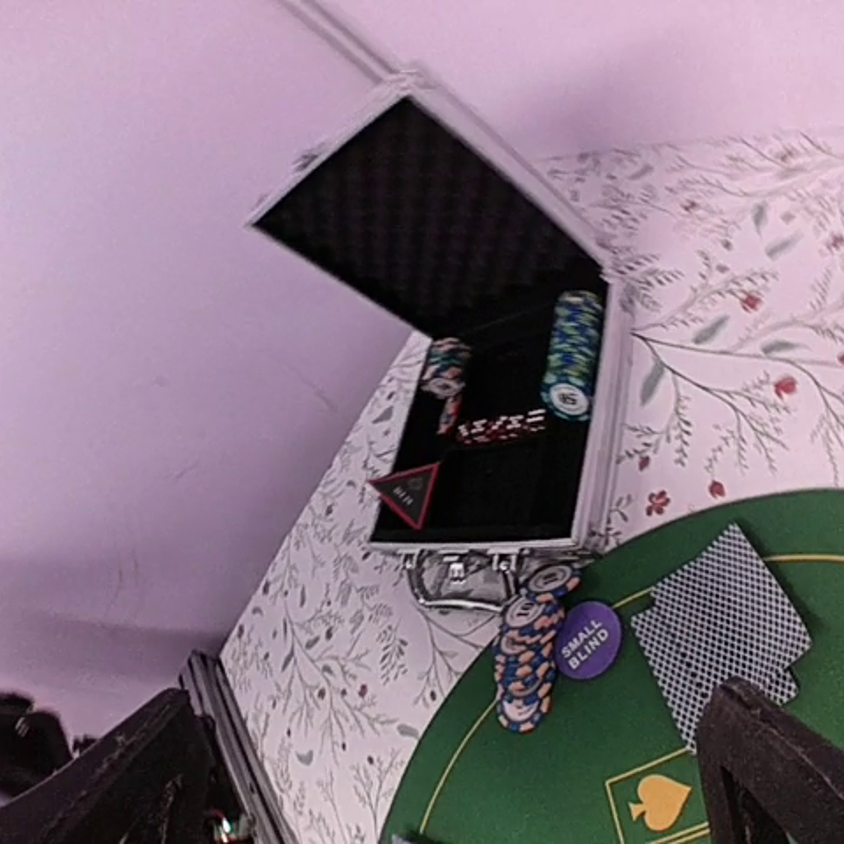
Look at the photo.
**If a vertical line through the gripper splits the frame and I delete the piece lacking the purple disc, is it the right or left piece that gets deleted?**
left

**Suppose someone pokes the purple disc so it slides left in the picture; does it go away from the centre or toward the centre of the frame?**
toward the centre

